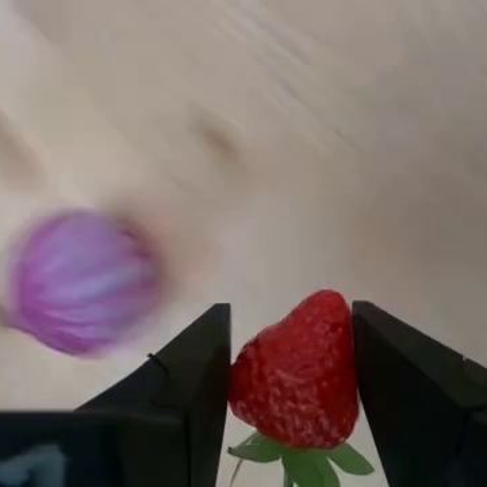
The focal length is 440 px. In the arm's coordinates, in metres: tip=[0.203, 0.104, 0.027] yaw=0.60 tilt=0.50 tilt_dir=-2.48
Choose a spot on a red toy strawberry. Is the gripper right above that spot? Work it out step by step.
Red toy strawberry: at (292, 392)
Spot straight below the gripper: (289, 320)
Gap right in the image ≈ 0.011 m
Gap up in the image ≈ 0.001 m
Image right, in the arm's axes = (cos(yaw), sin(yaw)) = (cos(0.60), sin(0.60)) = (0.825, 0.565)
Image up, in the arm's axes = (-sin(yaw), cos(yaw)) = (-0.565, 0.825)
Move = gap right · image right + gap up · image up = 0.011 · (0.825, 0.565) + 0.001 · (-0.565, 0.825) = (0.009, 0.007) m
Target = tip + move = (0.203, 0.104) + (0.009, 0.007) = (0.212, 0.111) m
Distance to move = √(0.009² + 0.007²) = 0.011 m
Lined up (within 0.02 m)? 0.011 < 0.02, so yes
